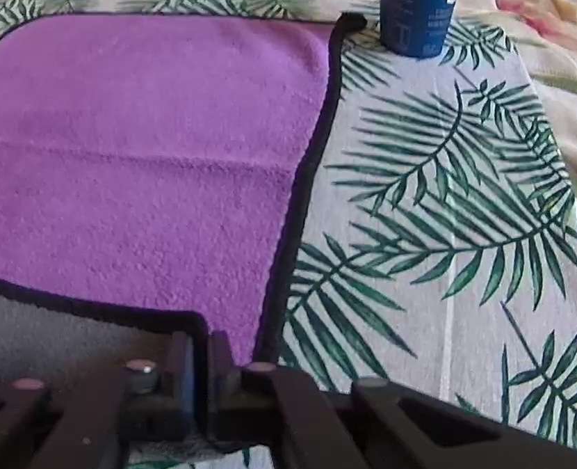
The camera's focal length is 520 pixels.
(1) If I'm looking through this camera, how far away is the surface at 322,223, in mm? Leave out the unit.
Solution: 231
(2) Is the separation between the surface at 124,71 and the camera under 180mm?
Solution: No.
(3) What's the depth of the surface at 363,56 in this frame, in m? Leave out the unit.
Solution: 0.34
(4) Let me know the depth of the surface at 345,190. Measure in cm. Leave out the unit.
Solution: 25
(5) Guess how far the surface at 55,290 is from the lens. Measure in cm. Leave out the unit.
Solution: 19
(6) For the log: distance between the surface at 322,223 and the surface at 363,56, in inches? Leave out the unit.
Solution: 7
